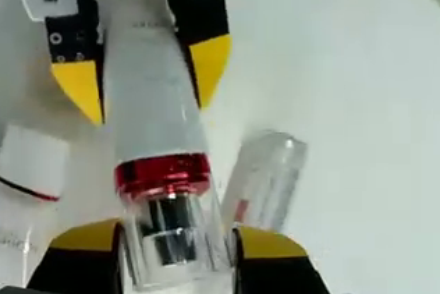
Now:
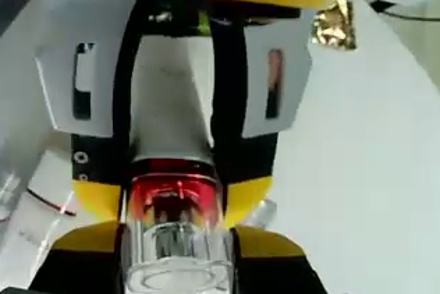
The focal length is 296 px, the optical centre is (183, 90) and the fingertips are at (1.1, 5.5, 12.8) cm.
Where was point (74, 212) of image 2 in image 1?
[56, 195]
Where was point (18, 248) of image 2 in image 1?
out of view
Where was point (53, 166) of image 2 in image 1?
[18, 139]
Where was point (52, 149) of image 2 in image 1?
[15, 122]
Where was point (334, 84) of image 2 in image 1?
[327, 9]
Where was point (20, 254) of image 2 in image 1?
out of view
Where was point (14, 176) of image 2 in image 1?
out of view
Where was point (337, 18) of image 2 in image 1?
out of view
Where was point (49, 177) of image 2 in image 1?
[17, 156]
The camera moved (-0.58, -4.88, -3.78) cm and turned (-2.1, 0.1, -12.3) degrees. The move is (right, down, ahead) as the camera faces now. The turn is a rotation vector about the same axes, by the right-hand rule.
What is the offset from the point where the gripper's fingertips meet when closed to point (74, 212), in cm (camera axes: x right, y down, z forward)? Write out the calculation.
Match in image 1: (56, 195)
Lens distortion: too large to triangulate
Depth ≈ 17.9 cm
Right of the camera ≈ -7.4 cm
Down from the camera ≈ 8.3 cm
From the fingertips = (right, down, depth) − fingertips = (-7.4, 8.3, 17.9) − (1.1, 5.5, 12.8) = (-8.5, 2.8, 5.1) cm
Would the fingertips close on that exact spot? no
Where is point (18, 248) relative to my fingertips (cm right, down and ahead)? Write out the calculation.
Match in image 1: out of view, so can't triangulate
Depth ≈ 16.7 cm
Right of the camera ≈ -11.9 cm
Down from the camera ≈ 11.4 cm
From the fingertips = (right, down, depth) − fingertips = (-11.9, 11.4, 16.7) − (1.1, 5.5, 12.8) = (-13.0, 5.9, 3.9) cm
Would the fingertips close on that exact spot? no
